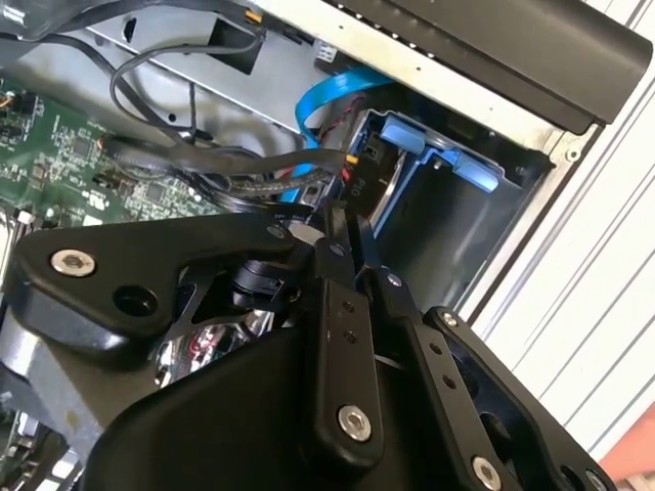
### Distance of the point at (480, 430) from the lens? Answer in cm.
7.5 centimeters

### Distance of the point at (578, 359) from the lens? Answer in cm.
34.7 centimeters

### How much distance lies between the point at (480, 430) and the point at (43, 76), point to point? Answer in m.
0.353 meters

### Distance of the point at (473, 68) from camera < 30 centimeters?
Yes

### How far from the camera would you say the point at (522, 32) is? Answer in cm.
12.9 centimeters

